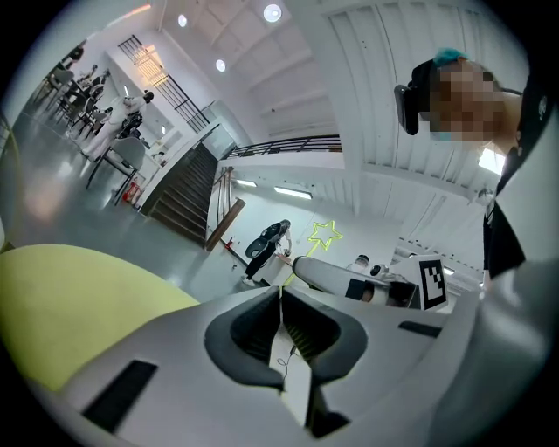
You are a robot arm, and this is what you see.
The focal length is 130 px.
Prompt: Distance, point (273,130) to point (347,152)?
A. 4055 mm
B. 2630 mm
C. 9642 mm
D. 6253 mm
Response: D.

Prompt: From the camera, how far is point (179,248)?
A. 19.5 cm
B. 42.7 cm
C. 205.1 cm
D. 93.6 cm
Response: C.

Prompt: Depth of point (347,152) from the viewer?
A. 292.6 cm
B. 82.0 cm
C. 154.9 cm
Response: C.

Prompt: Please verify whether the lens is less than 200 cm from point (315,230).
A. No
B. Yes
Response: A.

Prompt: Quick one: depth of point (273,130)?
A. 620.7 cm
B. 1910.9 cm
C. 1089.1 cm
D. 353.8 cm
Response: A.

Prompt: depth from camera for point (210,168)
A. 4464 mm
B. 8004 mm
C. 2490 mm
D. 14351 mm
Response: A.

